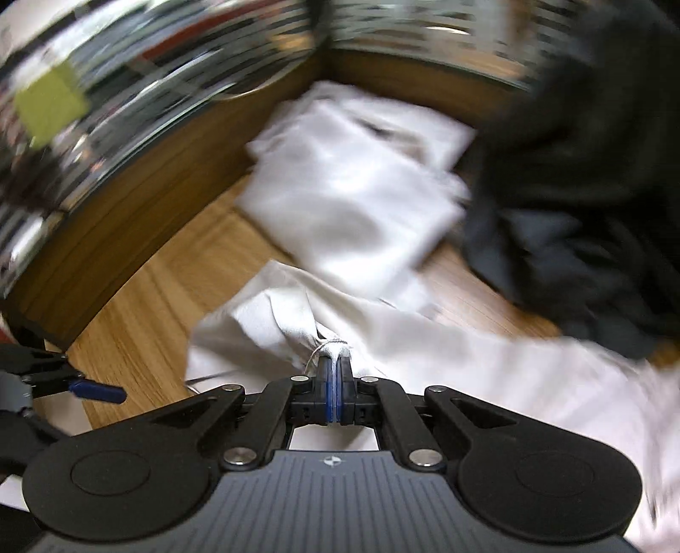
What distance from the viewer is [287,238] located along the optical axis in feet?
1.140

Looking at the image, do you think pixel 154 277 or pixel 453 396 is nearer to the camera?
pixel 453 396

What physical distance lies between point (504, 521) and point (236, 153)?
47.9 centimetres

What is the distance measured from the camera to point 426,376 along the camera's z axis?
0.824 feet

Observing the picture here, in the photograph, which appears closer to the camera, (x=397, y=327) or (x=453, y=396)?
(x=453, y=396)

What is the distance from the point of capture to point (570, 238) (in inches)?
9.21

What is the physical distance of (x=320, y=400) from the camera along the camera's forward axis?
0.295 ft

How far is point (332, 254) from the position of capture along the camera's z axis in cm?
31.8

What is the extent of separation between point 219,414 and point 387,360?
0.704 ft

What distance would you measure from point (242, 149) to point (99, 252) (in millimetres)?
250

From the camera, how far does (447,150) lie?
0.329 m

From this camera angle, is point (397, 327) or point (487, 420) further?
point (397, 327)

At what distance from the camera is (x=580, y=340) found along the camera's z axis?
0.228 meters

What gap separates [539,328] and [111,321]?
497 millimetres

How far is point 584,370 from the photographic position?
20.6 cm

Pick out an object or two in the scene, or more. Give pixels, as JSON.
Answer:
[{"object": "white garment", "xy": [297, 323]}]

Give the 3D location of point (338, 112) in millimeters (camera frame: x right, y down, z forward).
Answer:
(8, -215, 350)

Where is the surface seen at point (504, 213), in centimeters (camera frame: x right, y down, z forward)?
(17.9, -7.7, 28.9)
